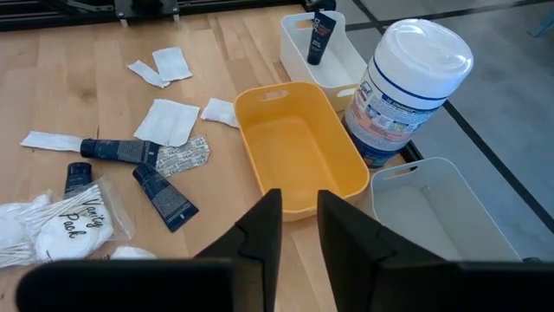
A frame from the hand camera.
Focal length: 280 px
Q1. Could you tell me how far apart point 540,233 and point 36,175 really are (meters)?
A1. Approximately 1.989 m

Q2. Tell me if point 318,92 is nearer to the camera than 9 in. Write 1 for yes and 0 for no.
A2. 0

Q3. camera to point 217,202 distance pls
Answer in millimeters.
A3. Approximately 412 mm

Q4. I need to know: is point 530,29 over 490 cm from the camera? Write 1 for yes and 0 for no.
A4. 0

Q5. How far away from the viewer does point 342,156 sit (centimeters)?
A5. Approximately 42.0 cm

